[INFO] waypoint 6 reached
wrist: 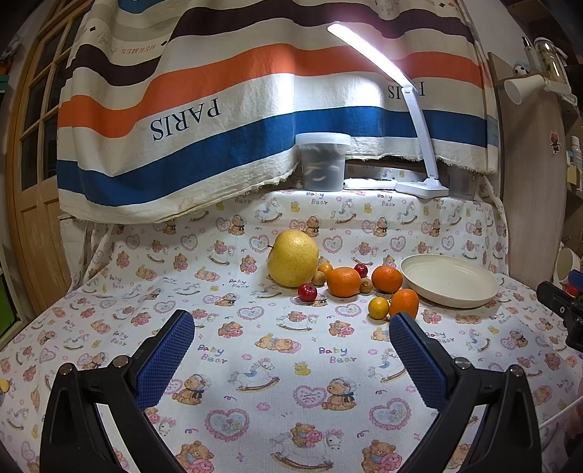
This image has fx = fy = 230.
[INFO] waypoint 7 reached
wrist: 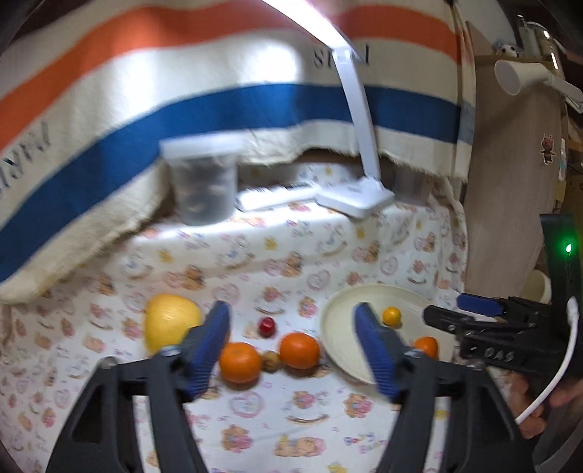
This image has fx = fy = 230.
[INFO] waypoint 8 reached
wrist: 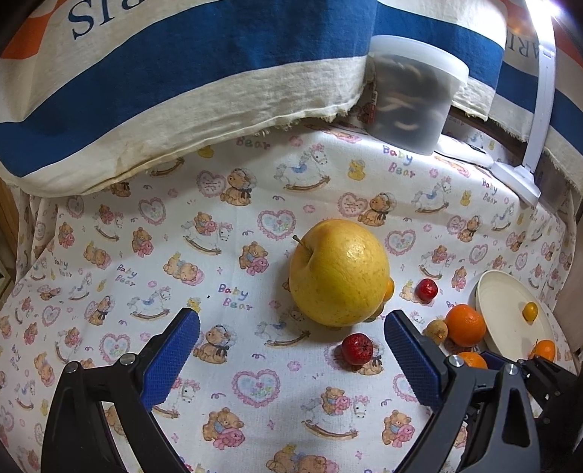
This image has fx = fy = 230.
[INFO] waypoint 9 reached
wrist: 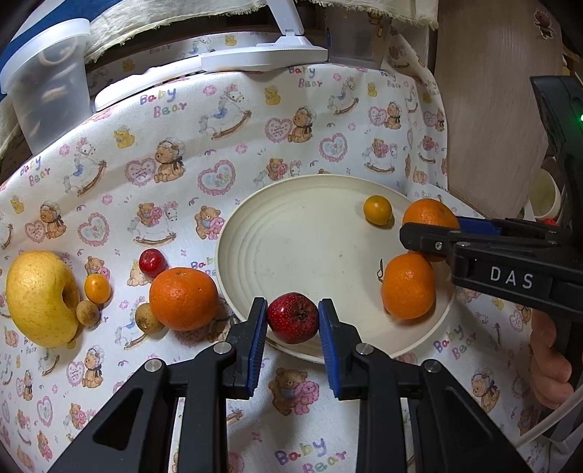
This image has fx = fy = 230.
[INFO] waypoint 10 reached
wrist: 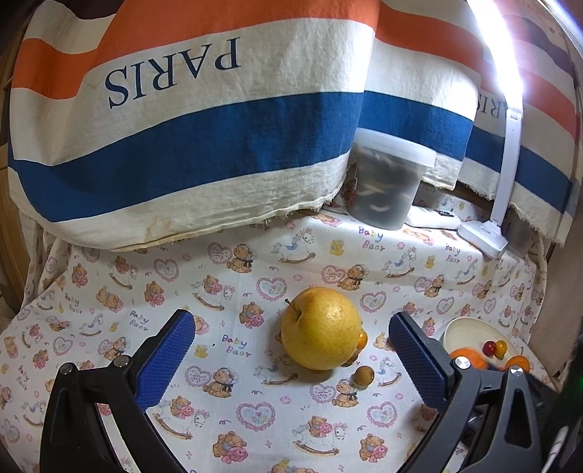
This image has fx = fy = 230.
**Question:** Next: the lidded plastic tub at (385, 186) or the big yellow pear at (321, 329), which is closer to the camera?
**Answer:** the big yellow pear

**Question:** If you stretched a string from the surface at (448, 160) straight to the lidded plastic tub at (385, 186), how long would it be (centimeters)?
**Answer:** ~12.0 cm

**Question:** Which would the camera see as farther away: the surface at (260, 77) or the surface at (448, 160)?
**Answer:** the surface at (448, 160)

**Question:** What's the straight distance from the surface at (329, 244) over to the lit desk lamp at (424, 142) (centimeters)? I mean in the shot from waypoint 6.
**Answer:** ~30.3 cm

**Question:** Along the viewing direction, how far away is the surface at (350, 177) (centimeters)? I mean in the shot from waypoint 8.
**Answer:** ~19.2 cm

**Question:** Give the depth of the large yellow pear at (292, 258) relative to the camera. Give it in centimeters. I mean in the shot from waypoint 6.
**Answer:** ~32.9 cm

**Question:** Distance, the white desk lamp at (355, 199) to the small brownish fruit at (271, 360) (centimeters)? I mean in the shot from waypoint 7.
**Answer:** ~23.6 cm

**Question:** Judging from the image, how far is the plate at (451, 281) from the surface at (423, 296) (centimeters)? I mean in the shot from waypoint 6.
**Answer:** ~10.8 cm

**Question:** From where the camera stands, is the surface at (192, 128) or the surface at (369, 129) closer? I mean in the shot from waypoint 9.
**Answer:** the surface at (192, 128)

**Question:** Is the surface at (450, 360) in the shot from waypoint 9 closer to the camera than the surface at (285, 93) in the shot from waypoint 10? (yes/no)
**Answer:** yes

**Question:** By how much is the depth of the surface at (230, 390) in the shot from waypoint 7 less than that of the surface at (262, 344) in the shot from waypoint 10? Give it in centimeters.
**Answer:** 4.2 cm

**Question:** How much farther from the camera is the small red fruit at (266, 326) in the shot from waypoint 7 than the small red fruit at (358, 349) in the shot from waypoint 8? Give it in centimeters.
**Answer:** 12.8 cm

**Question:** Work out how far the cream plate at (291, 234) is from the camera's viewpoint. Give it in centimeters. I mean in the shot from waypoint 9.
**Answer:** ~21.0 cm

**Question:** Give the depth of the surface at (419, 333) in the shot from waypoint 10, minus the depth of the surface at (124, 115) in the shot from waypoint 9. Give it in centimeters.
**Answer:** -4.3 cm

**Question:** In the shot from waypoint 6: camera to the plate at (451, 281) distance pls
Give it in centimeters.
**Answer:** ~34.4 cm

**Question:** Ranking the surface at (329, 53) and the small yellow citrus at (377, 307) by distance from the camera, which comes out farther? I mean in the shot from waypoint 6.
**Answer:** the surface at (329, 53)

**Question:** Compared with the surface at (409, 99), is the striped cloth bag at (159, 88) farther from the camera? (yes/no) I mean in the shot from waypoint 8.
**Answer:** no

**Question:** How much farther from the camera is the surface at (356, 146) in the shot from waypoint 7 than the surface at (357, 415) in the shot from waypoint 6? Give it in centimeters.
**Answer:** 19.6 cm

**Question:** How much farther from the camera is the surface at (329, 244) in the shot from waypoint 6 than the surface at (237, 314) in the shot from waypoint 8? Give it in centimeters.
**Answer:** 21.7 cm

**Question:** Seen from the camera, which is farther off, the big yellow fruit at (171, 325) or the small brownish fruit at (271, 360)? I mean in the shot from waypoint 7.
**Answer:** the small brownish fruit

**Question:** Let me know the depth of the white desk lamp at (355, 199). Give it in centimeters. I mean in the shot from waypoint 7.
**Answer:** ~31.1 cm

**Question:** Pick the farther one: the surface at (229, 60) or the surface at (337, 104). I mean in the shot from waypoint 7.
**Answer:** the surface at (337, 104)

